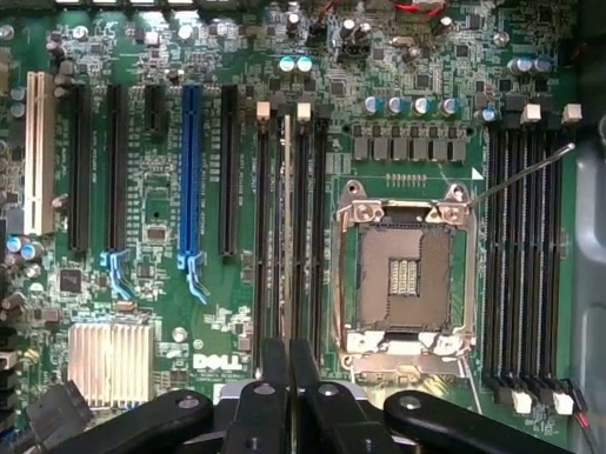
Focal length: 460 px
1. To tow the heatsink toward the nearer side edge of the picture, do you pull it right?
No
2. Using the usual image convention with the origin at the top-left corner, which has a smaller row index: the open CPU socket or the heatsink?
The open CPU socket
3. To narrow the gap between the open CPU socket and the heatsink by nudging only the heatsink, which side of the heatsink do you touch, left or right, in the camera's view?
Left
